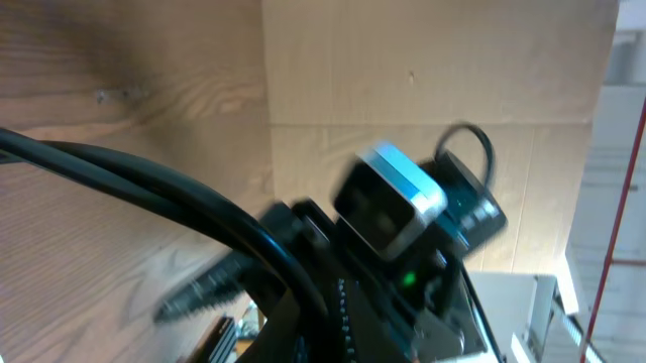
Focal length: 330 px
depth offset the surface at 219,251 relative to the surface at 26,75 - 350 mm
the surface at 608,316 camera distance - 2955 mm
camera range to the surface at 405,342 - 171 mm
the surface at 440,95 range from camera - 786 mm
